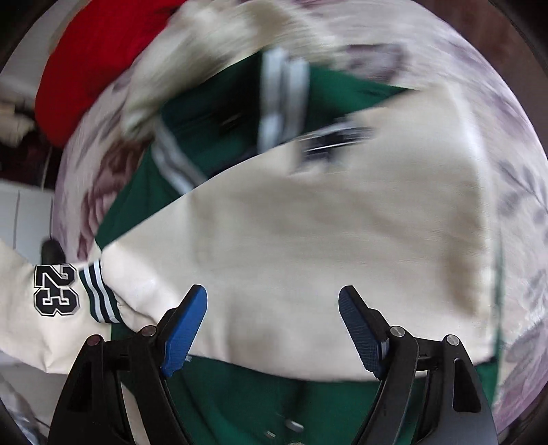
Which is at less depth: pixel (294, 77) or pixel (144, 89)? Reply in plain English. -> Measured from the camera, the closer of pixel (294, 77) and pixel (144, 89) is pixel (294, 77).
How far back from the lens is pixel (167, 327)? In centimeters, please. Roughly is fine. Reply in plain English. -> In this image, the depth of pixel (167, 327) is roughly 8 cm.
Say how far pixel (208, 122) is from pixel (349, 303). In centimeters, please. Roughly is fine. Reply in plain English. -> The 3D distance between pixel (208, 122) and pixel (349, 303) comes to 25 cm.
